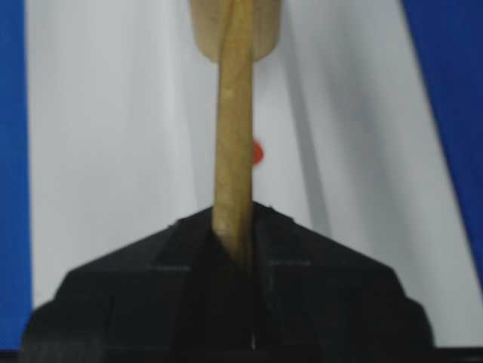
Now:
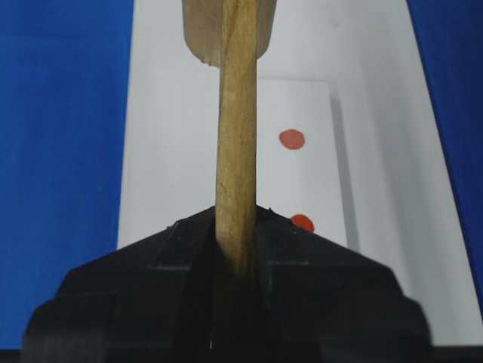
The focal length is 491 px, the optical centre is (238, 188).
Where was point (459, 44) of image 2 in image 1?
out of view
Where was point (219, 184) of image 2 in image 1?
moved
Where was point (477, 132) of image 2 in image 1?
out of view
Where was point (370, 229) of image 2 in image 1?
[314, 67]
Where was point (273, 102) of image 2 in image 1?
out of view
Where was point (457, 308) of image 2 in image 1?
[410, 133]
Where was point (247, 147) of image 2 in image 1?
moved
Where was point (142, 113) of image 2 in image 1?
out of view
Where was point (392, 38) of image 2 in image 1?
out of view
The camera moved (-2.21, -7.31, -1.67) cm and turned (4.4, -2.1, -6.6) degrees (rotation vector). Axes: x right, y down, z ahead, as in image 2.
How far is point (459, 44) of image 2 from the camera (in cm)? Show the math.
In image 1: out of view, so can't triangulate
Depth ≈ 39.6 cm
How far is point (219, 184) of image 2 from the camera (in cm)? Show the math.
In image 1: it moved, so can't triangulate
Depth ≈ 12.9 cm
